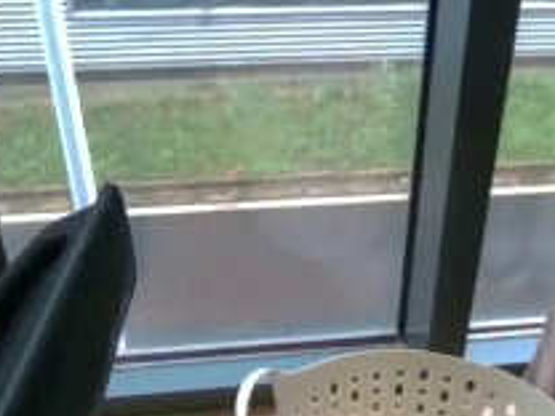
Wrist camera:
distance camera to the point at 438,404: 135.1 centimeters
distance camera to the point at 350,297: 165.7 centimeters
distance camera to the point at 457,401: 133.1 centimeters
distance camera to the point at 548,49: 124.2 centimeters
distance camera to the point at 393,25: 129.2 centimeters
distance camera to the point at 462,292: 145.1 centimeters
